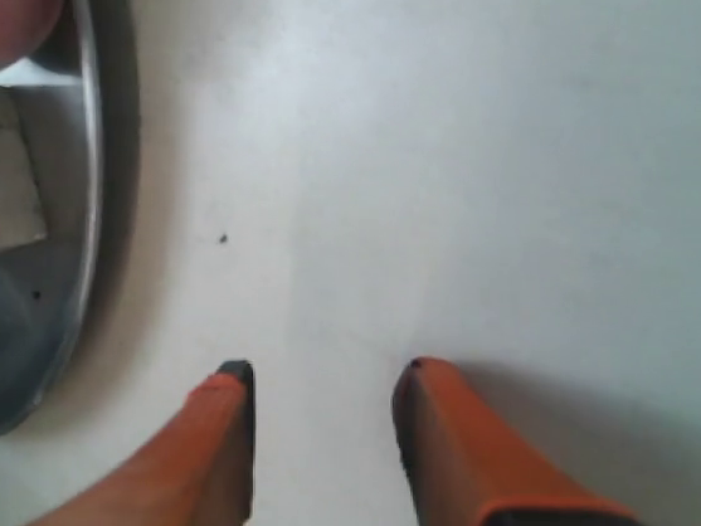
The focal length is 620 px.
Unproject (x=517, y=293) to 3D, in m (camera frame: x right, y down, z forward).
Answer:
(0.033, 0.006, 0.123)

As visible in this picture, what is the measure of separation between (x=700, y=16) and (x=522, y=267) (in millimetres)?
50

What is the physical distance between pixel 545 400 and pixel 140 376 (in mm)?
128

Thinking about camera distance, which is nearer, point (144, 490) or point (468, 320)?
point (144, 490)

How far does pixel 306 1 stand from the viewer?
0.448 feet

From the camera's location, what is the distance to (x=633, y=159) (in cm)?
10.7

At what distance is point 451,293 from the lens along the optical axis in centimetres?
13.1

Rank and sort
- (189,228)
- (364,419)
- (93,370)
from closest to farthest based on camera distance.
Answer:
(364,419)
(189,228)
(93,370)

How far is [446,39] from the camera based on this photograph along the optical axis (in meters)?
0.121

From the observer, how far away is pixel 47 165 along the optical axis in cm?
19.8

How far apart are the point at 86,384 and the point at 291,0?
0.489 ft

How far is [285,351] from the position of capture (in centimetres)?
16.0

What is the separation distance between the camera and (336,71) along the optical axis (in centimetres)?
13.6

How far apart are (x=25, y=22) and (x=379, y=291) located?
105 mm

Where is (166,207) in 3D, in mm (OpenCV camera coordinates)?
(-52, -16, 174)

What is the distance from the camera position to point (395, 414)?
144mm

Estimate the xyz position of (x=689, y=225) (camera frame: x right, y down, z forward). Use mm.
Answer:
(56, -6, 104)

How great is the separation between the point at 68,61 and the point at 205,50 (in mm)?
52

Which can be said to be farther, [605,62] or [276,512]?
[276,512]

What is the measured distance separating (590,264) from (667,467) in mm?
38

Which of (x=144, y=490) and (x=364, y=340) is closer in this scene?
(x=144, y=490)

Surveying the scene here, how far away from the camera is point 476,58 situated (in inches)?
4.66

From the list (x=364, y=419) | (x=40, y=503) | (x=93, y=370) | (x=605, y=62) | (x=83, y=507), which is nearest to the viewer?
(x=83, y=507)
